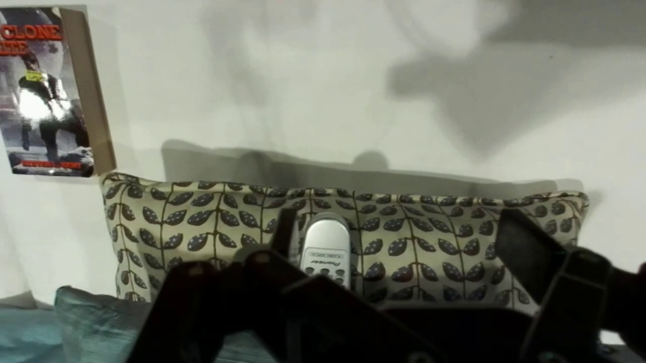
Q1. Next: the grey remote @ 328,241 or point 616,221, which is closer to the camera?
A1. The grey remote @ 328,241 sits closer.

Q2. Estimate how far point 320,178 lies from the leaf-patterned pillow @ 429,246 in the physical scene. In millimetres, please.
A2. About 157 mm apart.

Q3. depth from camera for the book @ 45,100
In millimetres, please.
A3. I'd estimate 387 mm.

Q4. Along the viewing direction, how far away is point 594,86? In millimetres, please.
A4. It's roughly 376 mm from the lens.

